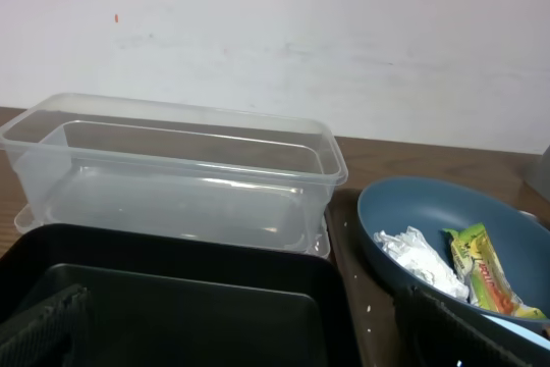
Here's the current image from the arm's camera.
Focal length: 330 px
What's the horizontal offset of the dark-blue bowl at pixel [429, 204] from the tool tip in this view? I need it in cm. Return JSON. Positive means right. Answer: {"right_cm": 23.1}
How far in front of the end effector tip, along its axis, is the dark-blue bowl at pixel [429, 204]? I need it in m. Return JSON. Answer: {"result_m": 0.285}
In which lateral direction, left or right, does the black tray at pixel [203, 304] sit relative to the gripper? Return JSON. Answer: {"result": "left"}
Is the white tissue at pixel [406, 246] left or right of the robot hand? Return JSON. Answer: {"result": "right"}
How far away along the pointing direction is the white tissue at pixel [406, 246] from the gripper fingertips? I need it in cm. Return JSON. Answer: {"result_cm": 18.1}
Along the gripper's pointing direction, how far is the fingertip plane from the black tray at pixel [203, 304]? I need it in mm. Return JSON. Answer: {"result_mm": 138}
